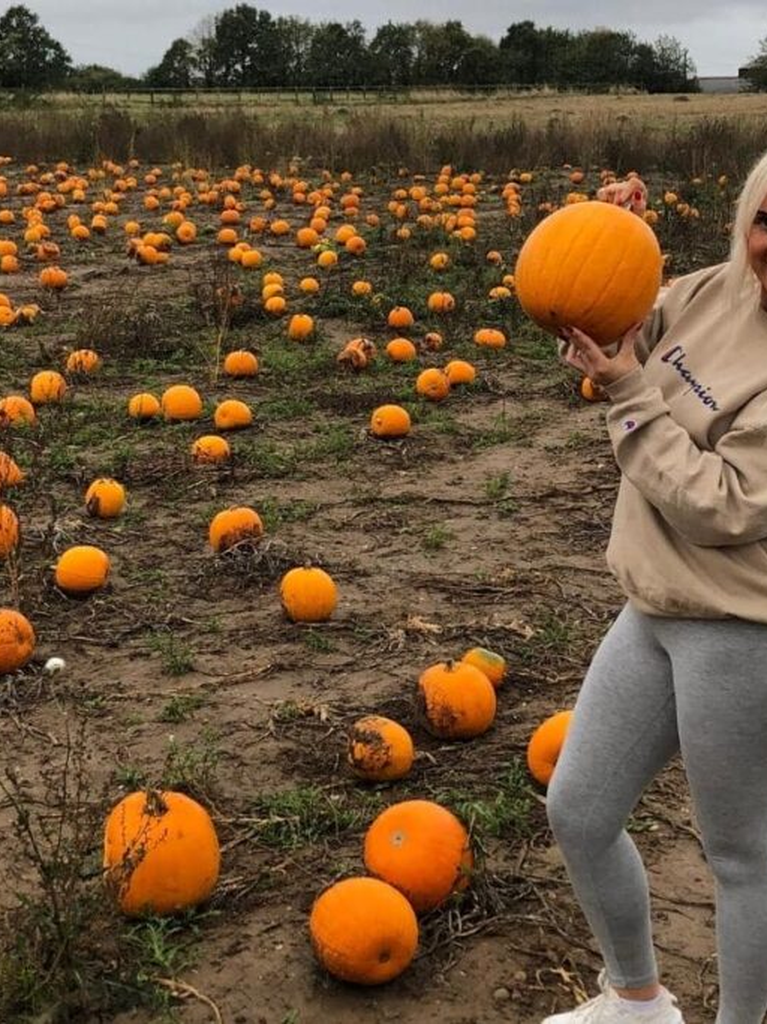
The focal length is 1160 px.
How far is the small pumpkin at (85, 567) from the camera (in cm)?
517.6
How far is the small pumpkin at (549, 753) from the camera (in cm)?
373.0
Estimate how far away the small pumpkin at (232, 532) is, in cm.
557.4
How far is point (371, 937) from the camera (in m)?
2.902
